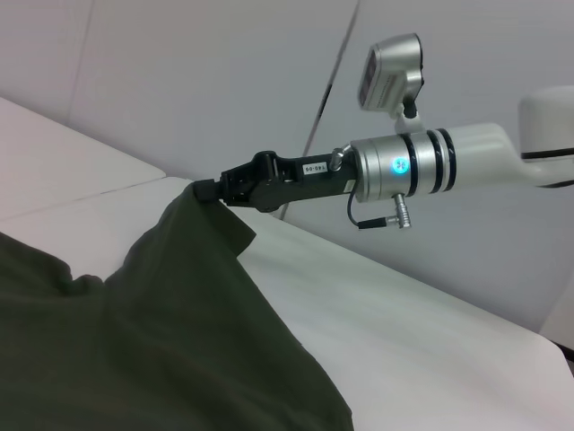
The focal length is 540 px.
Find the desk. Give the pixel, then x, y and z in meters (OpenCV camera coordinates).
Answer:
[430, 323], at (0.173, 0.121, 0.634)

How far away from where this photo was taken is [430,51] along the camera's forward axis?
69.3 centimetres

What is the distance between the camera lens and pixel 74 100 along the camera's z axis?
34.11 inches

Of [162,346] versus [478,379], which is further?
[478,379]

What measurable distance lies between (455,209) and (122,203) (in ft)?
1.41

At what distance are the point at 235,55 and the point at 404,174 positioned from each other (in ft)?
1.33

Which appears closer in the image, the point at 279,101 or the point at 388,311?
the point at 388,311

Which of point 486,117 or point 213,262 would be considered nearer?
point 213,262

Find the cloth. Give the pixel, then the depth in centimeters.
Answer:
[161, 296], 44.2 centimeters

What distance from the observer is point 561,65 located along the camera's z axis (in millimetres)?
656

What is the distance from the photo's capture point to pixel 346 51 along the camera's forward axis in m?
0.72

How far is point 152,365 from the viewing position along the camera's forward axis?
0.36m

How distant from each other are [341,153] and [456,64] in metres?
0.31

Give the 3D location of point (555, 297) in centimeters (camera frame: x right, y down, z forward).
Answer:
(35.9, 10.3, 72.2)

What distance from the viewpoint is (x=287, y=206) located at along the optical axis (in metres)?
0.80

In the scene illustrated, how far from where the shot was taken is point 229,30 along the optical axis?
0.76 m

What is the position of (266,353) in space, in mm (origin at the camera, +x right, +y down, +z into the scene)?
(-11, 102, 416)

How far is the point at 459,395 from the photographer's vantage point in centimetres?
50.2

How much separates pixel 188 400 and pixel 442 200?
1.610 feet
